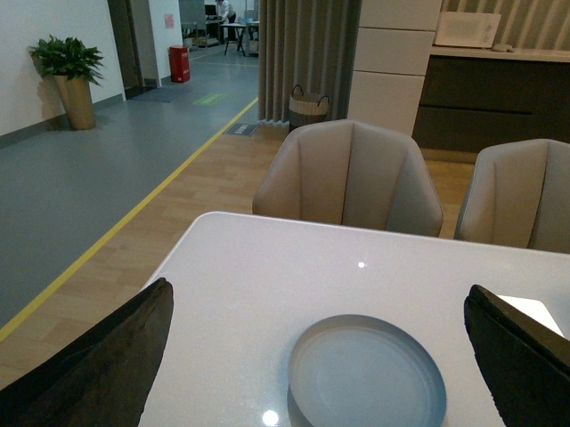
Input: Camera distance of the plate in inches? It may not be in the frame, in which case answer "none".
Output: ~18.8 inches.
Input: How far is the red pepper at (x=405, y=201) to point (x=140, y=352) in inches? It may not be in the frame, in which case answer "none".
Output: none
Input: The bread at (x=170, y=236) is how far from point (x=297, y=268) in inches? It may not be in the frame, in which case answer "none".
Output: none
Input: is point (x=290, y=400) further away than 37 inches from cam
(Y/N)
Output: N.
